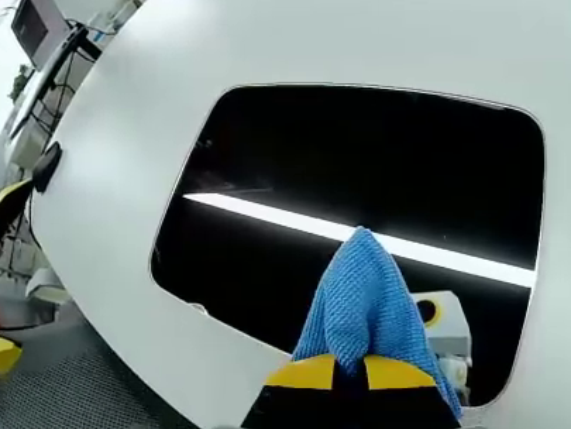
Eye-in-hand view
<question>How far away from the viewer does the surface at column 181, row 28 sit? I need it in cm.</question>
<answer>Roughly 33.9cm.</answer>
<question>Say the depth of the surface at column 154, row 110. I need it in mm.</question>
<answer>275mm from the camera.</answer>
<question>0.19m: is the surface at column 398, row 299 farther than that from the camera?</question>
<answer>No</answer>
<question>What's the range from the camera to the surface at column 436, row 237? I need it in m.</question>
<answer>I'd estimate 0.121m.</answer>
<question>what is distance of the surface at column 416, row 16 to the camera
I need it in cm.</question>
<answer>About 17.7cm from the camera.</answer>
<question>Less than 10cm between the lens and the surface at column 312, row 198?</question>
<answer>No</answer>
